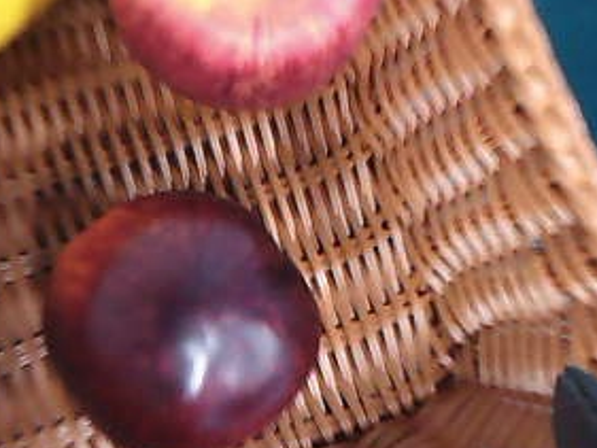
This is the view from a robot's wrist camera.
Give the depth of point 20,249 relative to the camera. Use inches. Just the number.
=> 10.0
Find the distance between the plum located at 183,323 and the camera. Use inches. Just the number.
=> 7.9
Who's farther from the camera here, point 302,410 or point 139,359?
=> point 302,410
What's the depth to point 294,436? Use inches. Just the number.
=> 10.3
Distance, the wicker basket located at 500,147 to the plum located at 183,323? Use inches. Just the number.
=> 3.8
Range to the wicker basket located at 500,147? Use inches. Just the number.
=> 9.7
